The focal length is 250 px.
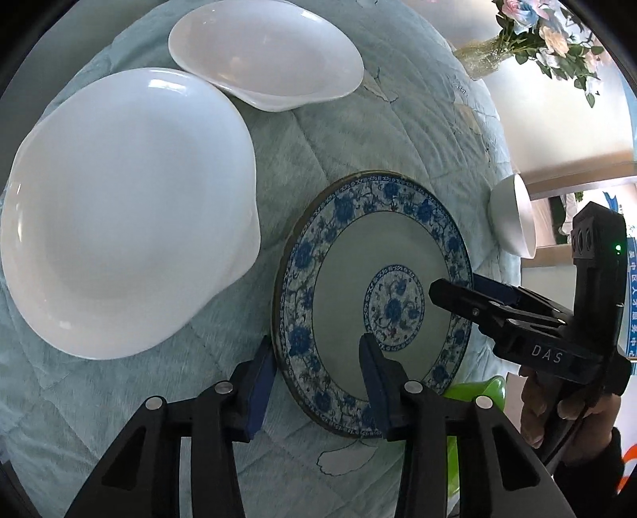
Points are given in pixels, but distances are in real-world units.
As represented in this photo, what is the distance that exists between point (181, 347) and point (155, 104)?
0.104 meters

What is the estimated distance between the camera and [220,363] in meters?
0.098

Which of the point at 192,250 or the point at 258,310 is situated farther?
the point at 258,310

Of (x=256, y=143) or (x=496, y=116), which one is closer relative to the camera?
(x=256, y=143)

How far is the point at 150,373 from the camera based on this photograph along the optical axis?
3.18 inches

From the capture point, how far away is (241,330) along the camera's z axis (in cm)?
10.4

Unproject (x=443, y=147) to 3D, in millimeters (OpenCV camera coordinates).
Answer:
(130, -135, 207)

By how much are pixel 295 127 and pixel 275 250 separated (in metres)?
0.075

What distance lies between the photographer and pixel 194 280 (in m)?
0.074

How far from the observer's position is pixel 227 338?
101mm

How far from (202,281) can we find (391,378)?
0.238 feet

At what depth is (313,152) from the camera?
130 millimetres

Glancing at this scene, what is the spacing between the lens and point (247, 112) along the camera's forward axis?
0.356 feet

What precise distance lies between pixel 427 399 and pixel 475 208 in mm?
251

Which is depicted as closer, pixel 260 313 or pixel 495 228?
pixel 260 313

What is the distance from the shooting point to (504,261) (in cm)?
27.5

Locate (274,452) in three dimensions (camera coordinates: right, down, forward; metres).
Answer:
(-0.025, 0.098, 0.108)
